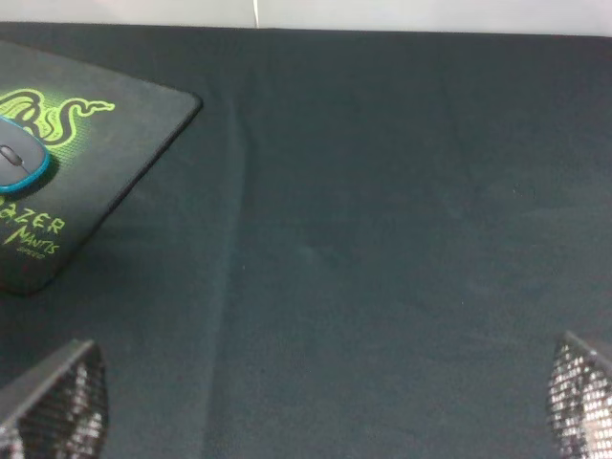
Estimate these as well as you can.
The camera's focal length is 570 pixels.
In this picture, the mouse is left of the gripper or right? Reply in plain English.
I'm going with left.
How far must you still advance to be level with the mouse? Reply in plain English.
Roughly 0.368 meters ahead of the tips.
